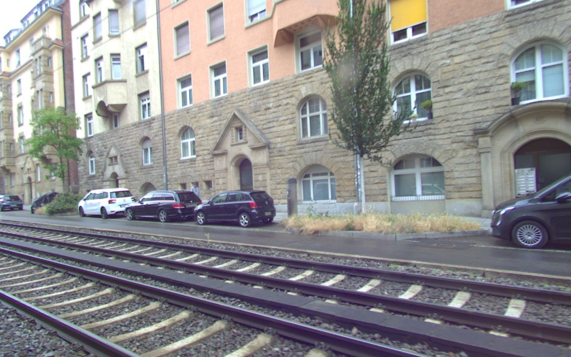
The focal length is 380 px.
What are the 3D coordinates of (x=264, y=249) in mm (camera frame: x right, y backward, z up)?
(-511, -8959, -1626)

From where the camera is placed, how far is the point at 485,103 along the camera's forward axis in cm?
1415

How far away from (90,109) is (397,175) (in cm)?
2634

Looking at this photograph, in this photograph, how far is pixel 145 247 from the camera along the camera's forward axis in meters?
10.6

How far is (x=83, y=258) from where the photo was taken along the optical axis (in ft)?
27.3

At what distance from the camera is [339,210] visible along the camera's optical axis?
1745 cm

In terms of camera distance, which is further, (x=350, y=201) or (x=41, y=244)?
(x=350, y=201)

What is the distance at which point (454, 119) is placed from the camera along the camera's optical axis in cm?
1475

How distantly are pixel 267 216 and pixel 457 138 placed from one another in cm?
757

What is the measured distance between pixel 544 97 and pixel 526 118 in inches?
36.0

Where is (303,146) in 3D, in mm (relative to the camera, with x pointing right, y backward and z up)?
(837, -18622, 1493)

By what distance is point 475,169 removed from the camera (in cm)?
1433

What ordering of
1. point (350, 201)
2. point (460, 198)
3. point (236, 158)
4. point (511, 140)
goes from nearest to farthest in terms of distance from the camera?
point (511, 140) < point (460, 198) < point (350, 201) < point (236, 158)

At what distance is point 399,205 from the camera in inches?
636

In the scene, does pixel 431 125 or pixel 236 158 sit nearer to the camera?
pixel 431 125

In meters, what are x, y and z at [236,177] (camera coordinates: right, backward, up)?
(-2.82, -21.68, 0.05)

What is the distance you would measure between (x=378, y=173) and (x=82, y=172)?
2673 cm

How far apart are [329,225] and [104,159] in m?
23.6

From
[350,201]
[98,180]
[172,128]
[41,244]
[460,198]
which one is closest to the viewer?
[41,244]

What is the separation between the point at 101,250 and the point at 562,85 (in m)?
15.2

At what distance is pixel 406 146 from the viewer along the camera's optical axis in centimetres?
1575

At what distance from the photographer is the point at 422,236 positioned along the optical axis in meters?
11.1

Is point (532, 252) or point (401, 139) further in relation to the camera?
point (401, 139)
